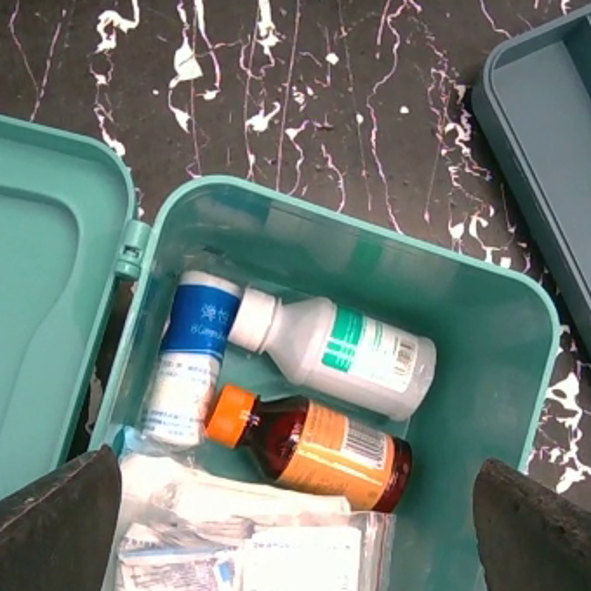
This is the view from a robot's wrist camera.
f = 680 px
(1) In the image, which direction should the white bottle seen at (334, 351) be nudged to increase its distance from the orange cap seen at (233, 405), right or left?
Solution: right
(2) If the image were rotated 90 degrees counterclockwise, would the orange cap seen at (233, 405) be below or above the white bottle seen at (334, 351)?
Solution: below
